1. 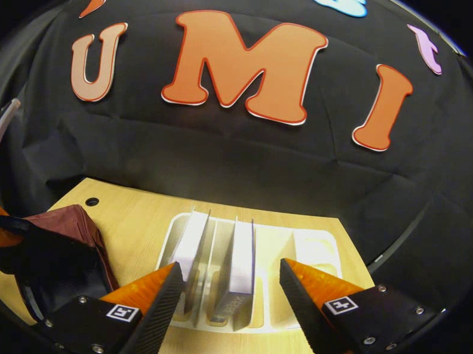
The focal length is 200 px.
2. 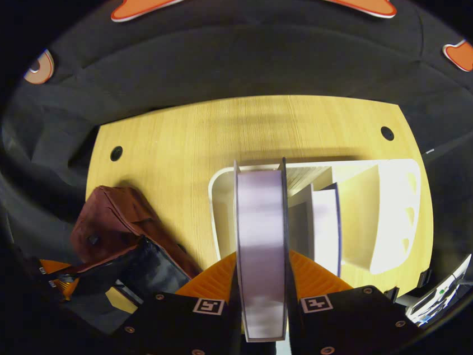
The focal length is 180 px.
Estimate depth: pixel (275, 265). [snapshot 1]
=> 41.7 centimeters
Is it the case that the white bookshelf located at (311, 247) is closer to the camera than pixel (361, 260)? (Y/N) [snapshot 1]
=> Y
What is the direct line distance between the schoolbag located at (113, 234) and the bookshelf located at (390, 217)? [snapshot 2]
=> 53.5 centimeters
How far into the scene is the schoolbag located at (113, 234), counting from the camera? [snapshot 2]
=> 31.0 centimeters
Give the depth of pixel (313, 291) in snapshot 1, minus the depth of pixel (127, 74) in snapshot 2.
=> -16.0 centimeters
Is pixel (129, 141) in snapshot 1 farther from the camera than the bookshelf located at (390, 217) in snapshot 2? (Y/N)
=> Y
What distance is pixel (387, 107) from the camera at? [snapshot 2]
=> 42.2 centimeters
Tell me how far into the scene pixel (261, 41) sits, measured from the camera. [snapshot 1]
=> 31.2 centimeters
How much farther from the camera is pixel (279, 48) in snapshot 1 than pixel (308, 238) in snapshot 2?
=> 14.6 centimeters
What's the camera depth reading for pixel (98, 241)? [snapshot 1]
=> 36.7 centimeters
